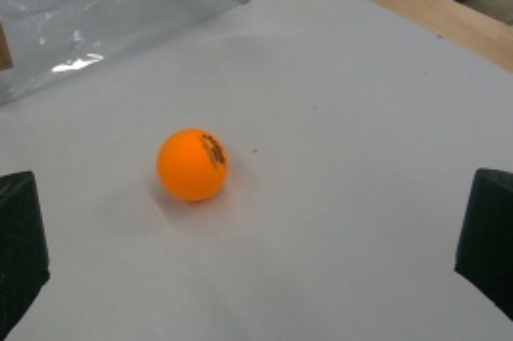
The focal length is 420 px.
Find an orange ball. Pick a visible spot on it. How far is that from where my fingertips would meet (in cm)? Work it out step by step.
Where the fingertips would meet: at (254, 216), depth ≈ 11.2 cm
Orange ball: at (191, 158), depth ≈ 22.0 cm
Forward = object depth − fingertip depth = 22.0 − 11.2 = 10.8 cm
Right of the fingertips ≈ -2.4 cm
Down from the fingertips ≈ -2.4 cm
Straight-line distance = √(forward² + right² + down²) = √(10.8² + (-2.4)² + (-2.4)²) = 11.3 cm
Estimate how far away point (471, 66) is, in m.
0.322
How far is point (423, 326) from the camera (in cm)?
19.8
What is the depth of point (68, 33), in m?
0.362
